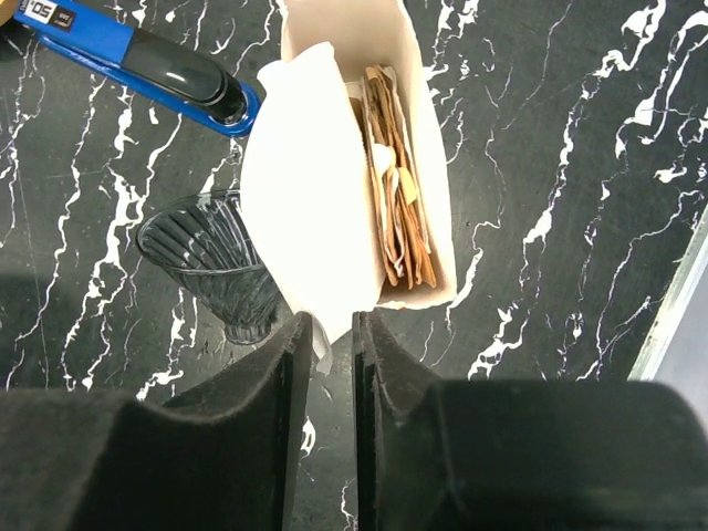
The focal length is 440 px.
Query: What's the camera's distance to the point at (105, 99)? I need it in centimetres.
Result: Its depth is about 30.0cm.
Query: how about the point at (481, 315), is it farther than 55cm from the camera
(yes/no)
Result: No.
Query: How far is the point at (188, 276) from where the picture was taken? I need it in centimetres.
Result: I'd estimate 22.6cm.
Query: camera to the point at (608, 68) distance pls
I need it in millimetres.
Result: That's 306mm.
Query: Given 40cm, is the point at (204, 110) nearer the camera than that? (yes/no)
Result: Yes.
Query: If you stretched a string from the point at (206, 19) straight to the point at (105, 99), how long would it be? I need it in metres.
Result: Somewhere around 0.089m.
